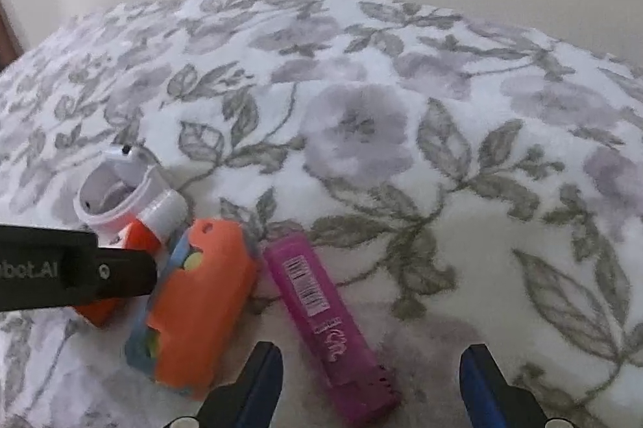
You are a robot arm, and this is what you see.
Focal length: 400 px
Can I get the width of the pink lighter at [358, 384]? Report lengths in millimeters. 19
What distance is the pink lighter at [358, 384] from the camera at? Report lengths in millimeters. 128
